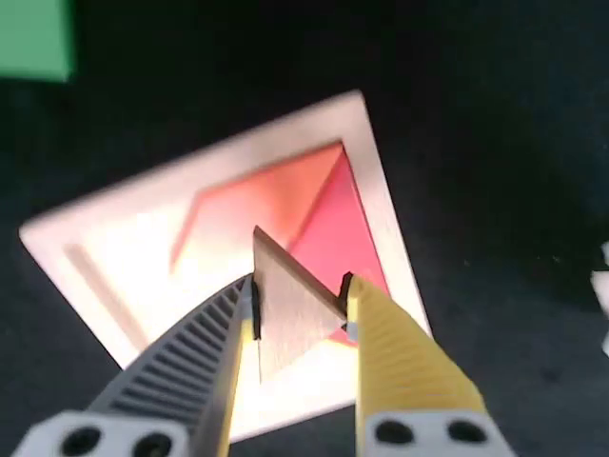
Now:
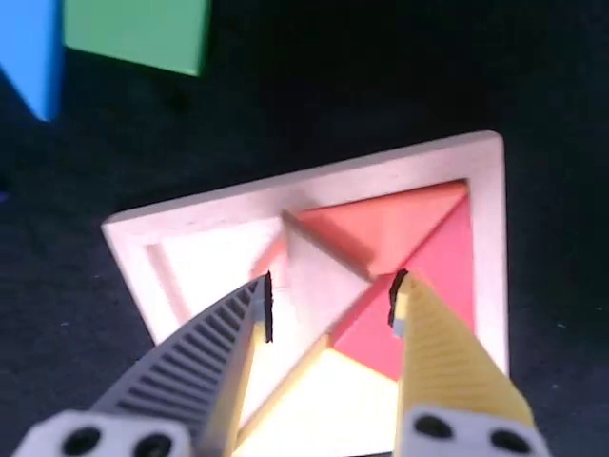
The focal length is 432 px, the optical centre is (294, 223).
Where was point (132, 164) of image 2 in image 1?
[39, 170]
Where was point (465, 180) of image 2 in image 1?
[339, 138]
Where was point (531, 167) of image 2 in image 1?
[398, 118]
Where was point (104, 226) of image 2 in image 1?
[22, 231]
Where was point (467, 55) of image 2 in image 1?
[316, 25]
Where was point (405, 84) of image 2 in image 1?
[268, 59]
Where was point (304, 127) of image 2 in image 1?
[187, 111]
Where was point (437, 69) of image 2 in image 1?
[293, 42]
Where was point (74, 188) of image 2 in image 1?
out of view
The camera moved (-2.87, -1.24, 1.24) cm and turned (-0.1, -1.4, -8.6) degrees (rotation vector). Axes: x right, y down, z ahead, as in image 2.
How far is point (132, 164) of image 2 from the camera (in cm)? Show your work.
Match in image 1: (39, 170)
Lens distortion: small
With the camera's turn undone = (39, 170) rotated by (0.1, 1.4, 8.6) degrees = (64, 134)
Disparity in x = 64 - 132 = -68 px
Pixels from centre = 64 - 294 = -230 px
Depth = (focal length × move right - pixels from centre × move ahead) / disparity = (432 × (-2.87) - (-230) × 1.24) / (-68) = (-1239.84 - (-285.2)) / (-68) = -954.64 / (-68) = 14.0 cm
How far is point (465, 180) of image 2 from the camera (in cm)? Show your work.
Match in image 1: (339, 138)
Lens distortion: small
With the camera's turn undone = (339, 138) rotated by (0.1, 1.4, 8.6) degrees = (362, 145)
Disparity in x = 362 - 465 = -103 px
Pixels from centre = 362 - 294 = 68 px
Depth = (focal length × move right - pixels from centre × move ahead) / disparity = (432 × (-2.87) - 68 × 1.24) / (-103) = (-1239.84 - 84.32) / (-103) = -1324.16 / (-103) = 12.9 cm
